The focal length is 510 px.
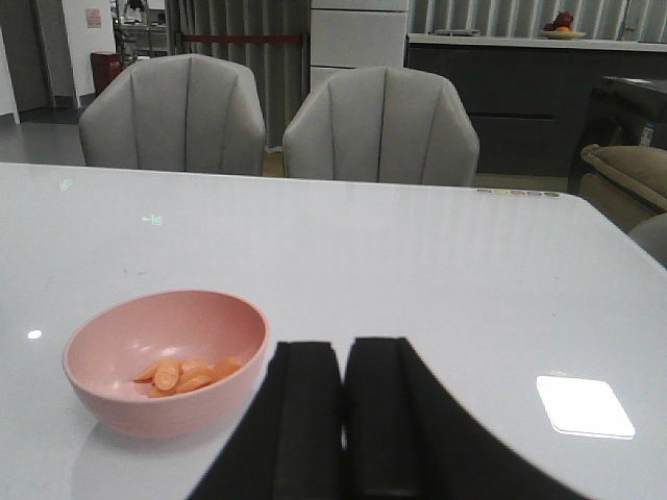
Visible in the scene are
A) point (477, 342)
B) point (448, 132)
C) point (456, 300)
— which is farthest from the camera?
point (448, 132)

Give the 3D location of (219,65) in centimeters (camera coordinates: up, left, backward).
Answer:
(46.8, 30.1, -139.6)

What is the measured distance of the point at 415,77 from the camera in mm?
1320

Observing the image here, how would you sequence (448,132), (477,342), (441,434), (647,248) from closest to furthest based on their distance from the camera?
(441,434) → (477,342) → (647,248) → (448,132)

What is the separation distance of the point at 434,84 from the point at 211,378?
1096 mm

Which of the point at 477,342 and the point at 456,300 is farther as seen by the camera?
the point at 456,300

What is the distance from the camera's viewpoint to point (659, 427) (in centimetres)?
37.7

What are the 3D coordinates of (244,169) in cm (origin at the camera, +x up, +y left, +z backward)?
(17.7, 22.2, -132.2)

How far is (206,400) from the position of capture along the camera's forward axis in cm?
31.4

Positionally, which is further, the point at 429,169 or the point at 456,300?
the point at 429,169

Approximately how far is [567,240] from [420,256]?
22.2cm

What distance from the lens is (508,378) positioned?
1.390 ft

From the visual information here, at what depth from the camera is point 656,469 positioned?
341 mm

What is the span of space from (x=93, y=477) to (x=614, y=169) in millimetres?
1527

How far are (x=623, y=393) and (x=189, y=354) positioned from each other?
348 mm

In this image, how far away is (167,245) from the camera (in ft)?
2.109

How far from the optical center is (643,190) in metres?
1.321

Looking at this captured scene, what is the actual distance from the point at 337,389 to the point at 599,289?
560 millimetres

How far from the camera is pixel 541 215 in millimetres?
792

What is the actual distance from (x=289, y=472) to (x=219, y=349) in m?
0.347

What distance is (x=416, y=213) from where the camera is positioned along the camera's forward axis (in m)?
0.784

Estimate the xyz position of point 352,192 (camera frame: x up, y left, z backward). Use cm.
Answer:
(7.8, -3.8, -86.6)

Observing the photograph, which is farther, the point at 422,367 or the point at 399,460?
the point at 422,367
